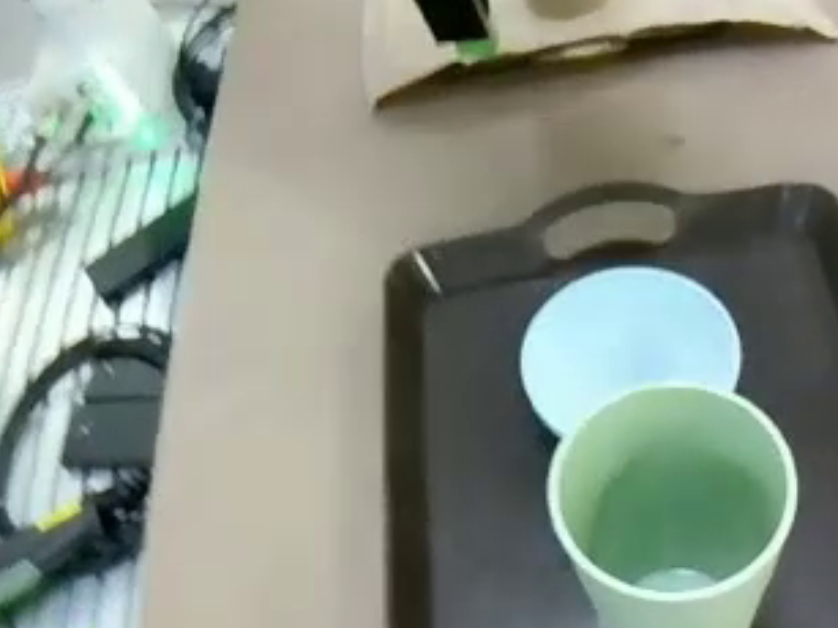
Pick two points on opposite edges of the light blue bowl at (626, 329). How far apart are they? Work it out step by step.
Real size ≈ 11.2 cm
Edge pixels: (522, 369), (727, 313)
Apparent size = √((727 - 522)² + (369 - 313)²) = 213 px
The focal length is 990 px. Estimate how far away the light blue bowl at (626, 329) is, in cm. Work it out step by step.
Distance from the camera = focal length × real size / apparent size = 990 × 11.2 / 213 = 52.1 cm
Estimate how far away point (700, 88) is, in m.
0.689
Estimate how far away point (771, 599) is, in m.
0.477
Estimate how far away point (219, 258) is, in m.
0.685
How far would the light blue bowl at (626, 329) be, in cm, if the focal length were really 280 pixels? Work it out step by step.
Distance from the camera = focal length × real size / apparent size = 280 × 11.2 / 213 = 14.7 cm
